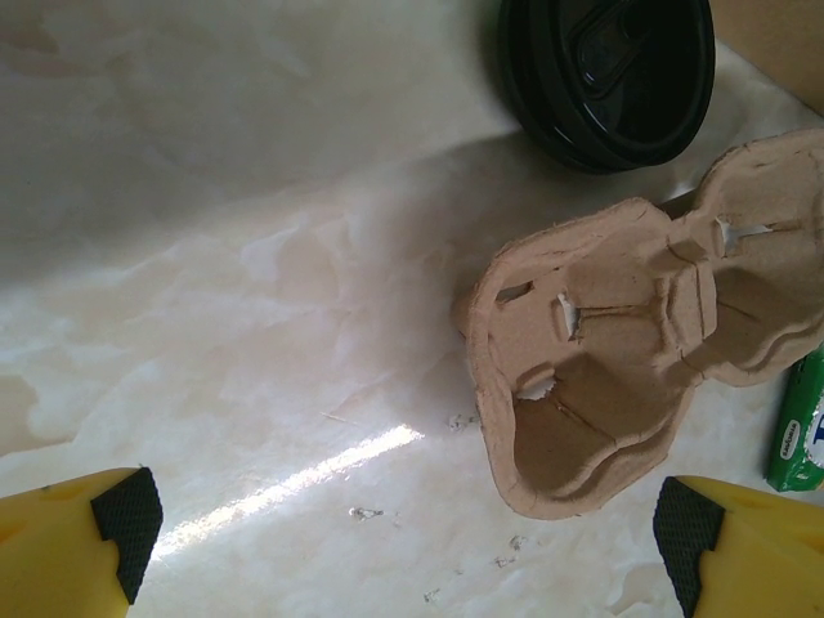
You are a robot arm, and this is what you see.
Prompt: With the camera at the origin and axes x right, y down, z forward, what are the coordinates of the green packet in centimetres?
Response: [22.9, 8.4, 29.2]

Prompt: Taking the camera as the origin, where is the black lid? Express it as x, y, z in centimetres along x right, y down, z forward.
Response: [7.9, -9.0, 19.3]

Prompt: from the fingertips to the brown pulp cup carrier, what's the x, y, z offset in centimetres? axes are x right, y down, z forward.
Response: [8.4, -3.0, 12.7]

